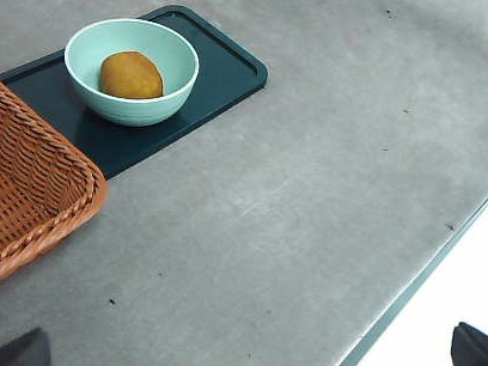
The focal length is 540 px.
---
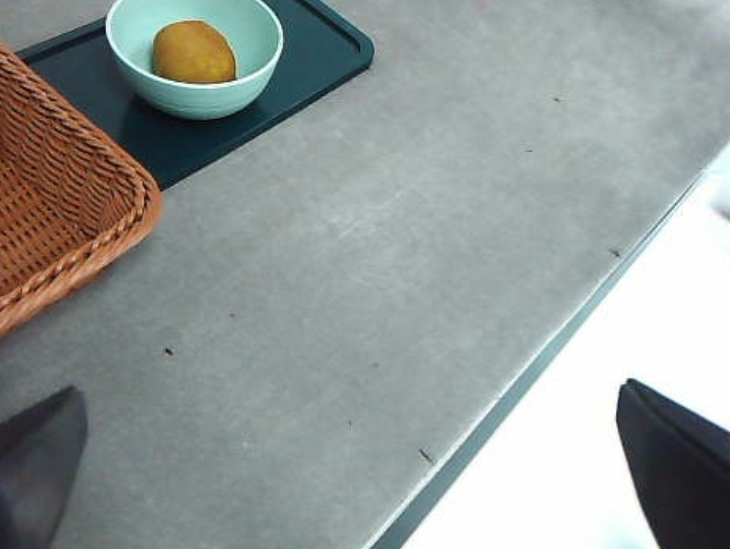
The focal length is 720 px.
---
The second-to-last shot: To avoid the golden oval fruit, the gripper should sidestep right.
